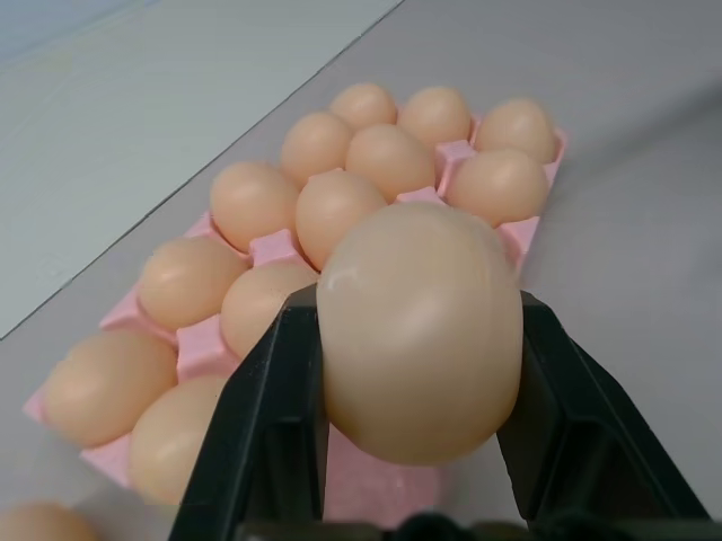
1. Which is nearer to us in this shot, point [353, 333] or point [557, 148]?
point [353, 333]
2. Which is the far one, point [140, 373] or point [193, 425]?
point [140, 373]
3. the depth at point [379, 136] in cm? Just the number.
19.7
